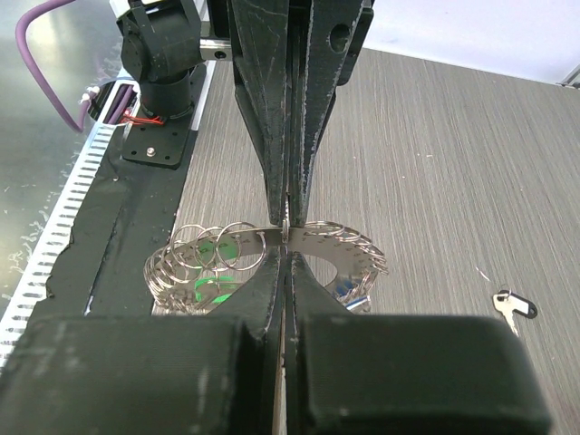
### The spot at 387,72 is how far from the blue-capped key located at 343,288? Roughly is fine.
The spot at 387,72 lies at a distance from the blue-capped key located at 343,288 of about 0.52 meters.

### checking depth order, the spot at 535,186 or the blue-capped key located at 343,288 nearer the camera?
Between the spot at 535,186 and the blue-capped key located at 343,288, the one closer to the camera is the blue-capped key located at 343,288.

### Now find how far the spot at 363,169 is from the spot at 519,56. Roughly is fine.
A string stretched from the spot at 519,56 to the spot at 363,169 would measure 0.49 meters.

